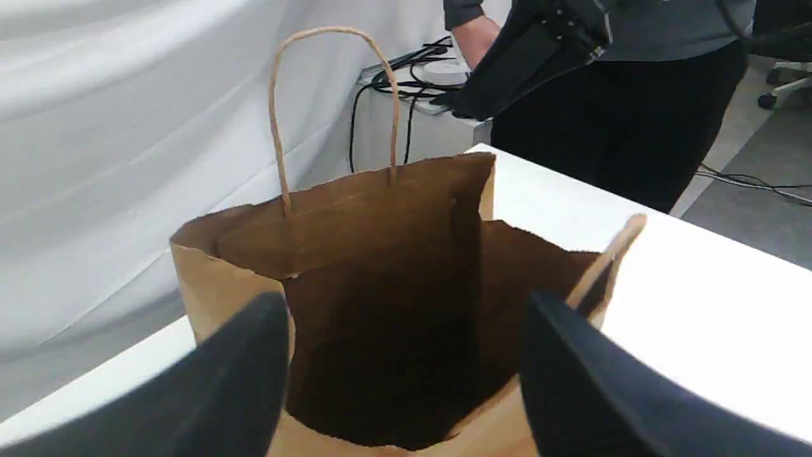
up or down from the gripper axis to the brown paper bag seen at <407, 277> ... Down.
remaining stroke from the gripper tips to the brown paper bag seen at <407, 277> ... 289mm.
